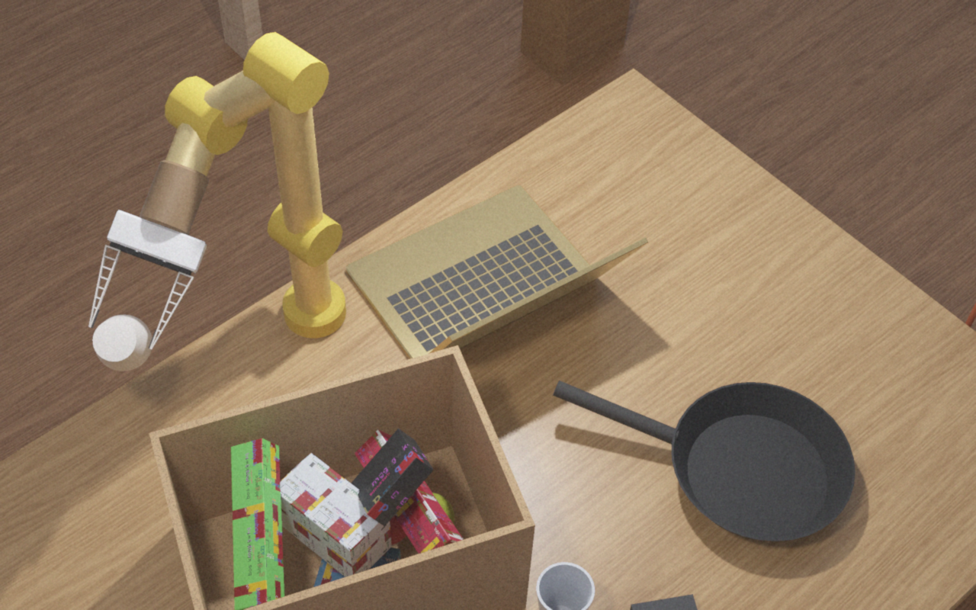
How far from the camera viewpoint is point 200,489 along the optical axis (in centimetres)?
172.7

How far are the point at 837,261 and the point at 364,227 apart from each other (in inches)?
50.66

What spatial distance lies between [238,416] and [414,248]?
50.8 cm

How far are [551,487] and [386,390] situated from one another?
0.281 m

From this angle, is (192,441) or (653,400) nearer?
(192,441)

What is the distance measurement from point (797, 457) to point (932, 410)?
0.706 ft

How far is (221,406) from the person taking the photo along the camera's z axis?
6.215 ft

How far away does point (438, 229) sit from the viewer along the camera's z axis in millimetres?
2077

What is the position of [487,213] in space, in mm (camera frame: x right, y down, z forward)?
(-1, -139, 2099)

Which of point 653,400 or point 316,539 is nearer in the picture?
point 316,539

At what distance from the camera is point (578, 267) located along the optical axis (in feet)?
6.697

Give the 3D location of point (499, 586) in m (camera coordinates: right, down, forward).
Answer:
(0.014, 0.335, 1.649)

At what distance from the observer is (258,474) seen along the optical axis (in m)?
1.599

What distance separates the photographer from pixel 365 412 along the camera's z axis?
1.722 m

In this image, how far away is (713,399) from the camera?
1880mm

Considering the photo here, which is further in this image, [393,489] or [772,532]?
[772,532]

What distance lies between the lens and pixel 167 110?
1665mm
